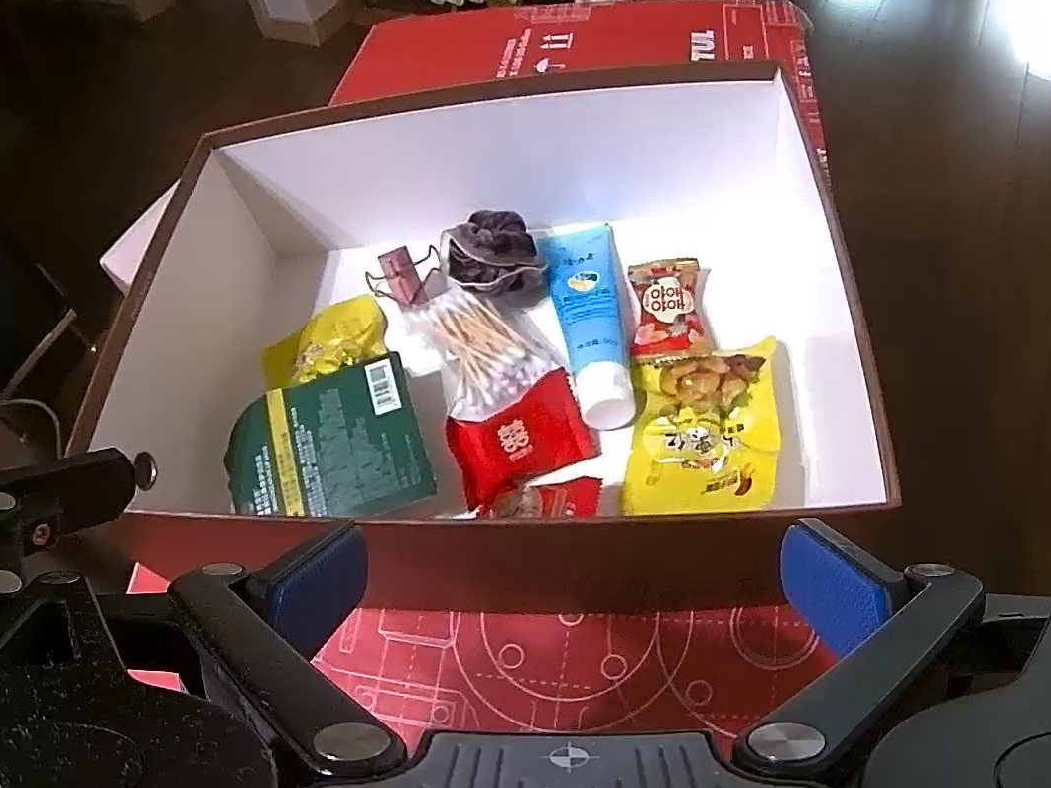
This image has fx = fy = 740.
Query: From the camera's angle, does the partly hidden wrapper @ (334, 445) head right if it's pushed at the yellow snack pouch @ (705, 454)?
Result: yes
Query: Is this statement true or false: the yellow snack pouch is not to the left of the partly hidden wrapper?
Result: true
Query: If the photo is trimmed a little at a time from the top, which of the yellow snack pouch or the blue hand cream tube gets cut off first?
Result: the blue hand cream tube
